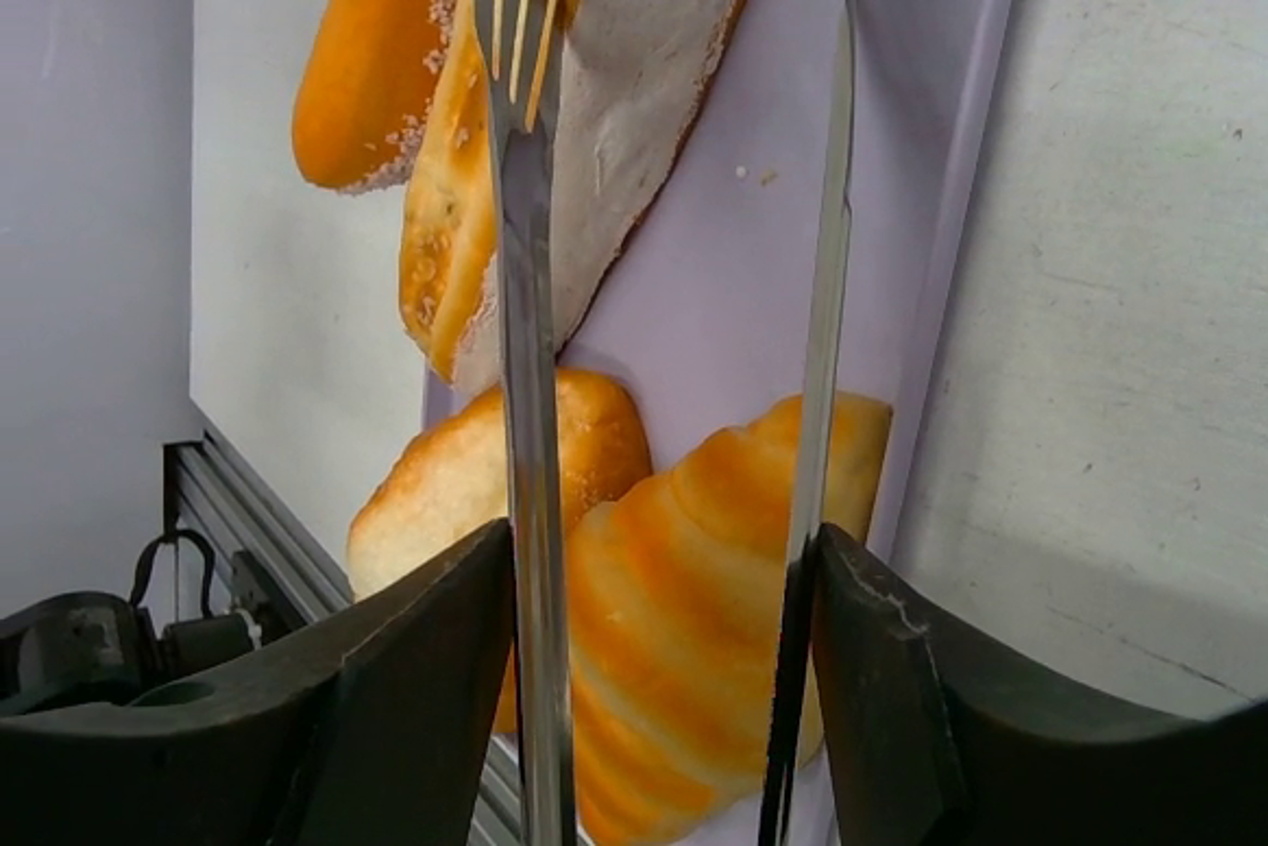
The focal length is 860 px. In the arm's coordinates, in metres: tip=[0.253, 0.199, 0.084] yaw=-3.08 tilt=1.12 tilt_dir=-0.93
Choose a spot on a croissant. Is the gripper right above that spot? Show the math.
Croissant: at (676, 565)
Spot straight below the gripper: (867, 520)
Gap right in the image: about -0.027 m
Gap up in the image: about -0.009 m
Image right, in the arm's axes = (cos(yaw), sin(yaw)) = (cos(-3.08), sin(-3.08)) = (-0.998, -0.062)
Image up, in the arm's axes = (-sin(yaw), cos(yaw)) = (0.062, -0.998)
Move = gap right * image right + gap up * image up = -0.027 * (-0.998, -0.062) + (-0.009) * (0.062, -0.998) = (0.026, 0.011) m
Target = tip + move = (0.253, 0.199) + (0.026, 0.011) = (0.279, 0.210) m
Distance to move = sqrt(0.026^2 + 0.011^2) = 0.028 m
Lined up (within 0.02 m)? 0.028 >= 0.02, so no
